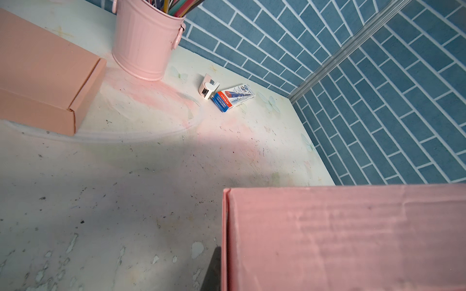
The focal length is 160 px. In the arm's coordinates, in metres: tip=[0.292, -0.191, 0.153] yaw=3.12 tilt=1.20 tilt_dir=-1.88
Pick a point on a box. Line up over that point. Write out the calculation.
Box: at (52, 74)
Where the gripper would land: (225, 253)
Error right in the picture ≈ -0.163 m
Error up in the picture ≈ 0.168 m
Picture right, in the arm's axes = (cos(yaw), sin(yaw)) = (cos(3.12), sin(3.12)) = (-1.000, 0.022)
Picture up, in the arm's axes = (-sin(yaw), cos(yaw)) = (-0.022, -1.000)
Move = error right × picture right + error up × picture up = -0.163 × (-1.000, 0.022) + 0.168 × (-0.022, -1.000) = (0.159, -0.172) m
New position = tip + move = (0.292, -0.191) + (0.159, -0.172) = (0.451, -0.363) m
Length of the move = √(0.159² + (-0.172)²) = 0.234 m
Lined up to begin with (within 0.02 m)? 0.234 ≥ 0.02, so no
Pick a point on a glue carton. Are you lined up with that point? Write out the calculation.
Glue carton: at (228, 98)
Where the gripper would land: (225, 253)
Error right in the picture ≈ 0.099 m
Error up in the picture ≈ 0.366 m
Picture right, in the arm's axes = (cos(yaw), sin(yaw)) = (cos(3.12), sin(3.12)) = (-1.000, 0.022)
Picture up, in the arm's axes = (-sin(yaw), cos(yaw)) = (-0.022, -1.000)
Move = error right × picture right + error up × picture up = 0.099 × (-1.000, 0.022) + 0.366 × (-0.022, -1.000) = (-0.107, -0.364) m
New position = tip + move = (0.292, -0.191) + (-0.107, -0.364) = (0.185, -0.555) m
Length of the move = √((-0.107)² + (-0.364)²) = 0.379 m
Lined up (within 0.02 m)? 0.379 ≥ 0.02, so no
